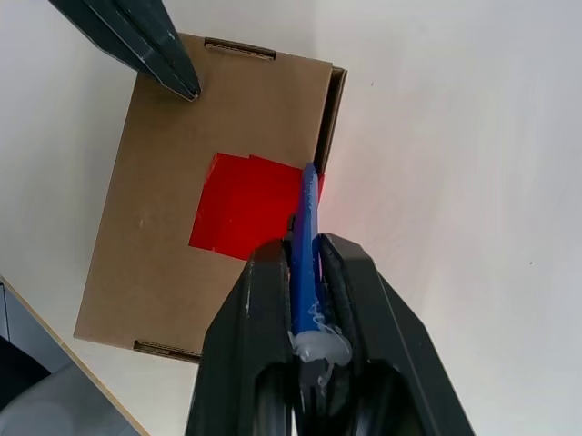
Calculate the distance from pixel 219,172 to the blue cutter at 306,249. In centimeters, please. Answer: 7.3 cm
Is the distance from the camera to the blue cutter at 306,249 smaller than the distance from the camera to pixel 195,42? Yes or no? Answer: yes
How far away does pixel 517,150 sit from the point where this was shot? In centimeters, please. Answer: 21.0 cm
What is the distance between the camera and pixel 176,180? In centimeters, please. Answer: 14.2 cm
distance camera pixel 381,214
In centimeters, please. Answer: 20.8 cm
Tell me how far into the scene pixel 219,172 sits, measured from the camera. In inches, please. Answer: 5.6 in
